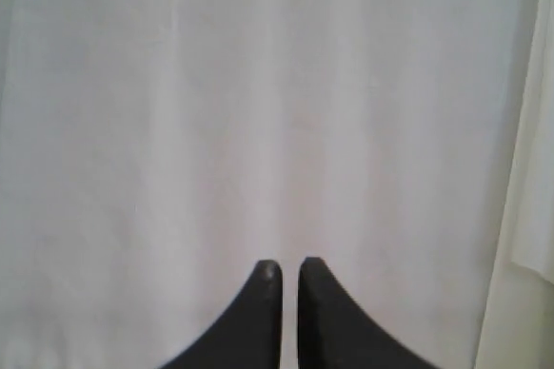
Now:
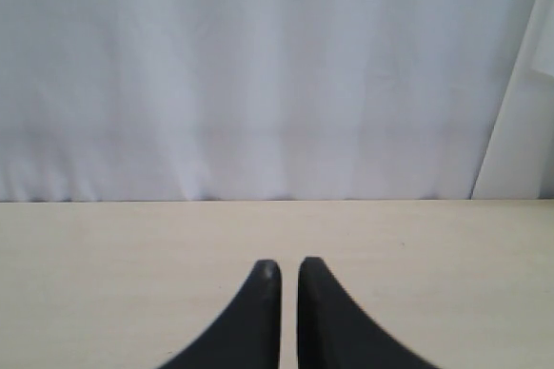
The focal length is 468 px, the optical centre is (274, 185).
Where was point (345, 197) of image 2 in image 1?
out of view
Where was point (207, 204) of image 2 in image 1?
out of view
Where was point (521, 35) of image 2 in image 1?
[496, 230]
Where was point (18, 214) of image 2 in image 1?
out of view
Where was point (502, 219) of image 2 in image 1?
out of view
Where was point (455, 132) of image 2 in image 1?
[447, 319]
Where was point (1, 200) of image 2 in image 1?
out of view
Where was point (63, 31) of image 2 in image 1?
[81, 220]
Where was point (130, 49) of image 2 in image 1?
[140, 236]
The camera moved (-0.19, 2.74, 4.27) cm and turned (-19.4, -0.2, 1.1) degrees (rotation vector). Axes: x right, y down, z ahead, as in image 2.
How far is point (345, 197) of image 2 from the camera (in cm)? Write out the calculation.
Match in image 1: out of view, so can't triangulate
Depth ≈ 74.5 cm
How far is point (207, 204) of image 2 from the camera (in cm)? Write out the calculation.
Match in image 1: out of view, so can't triangulate
Depth ≈ 71.1 cm
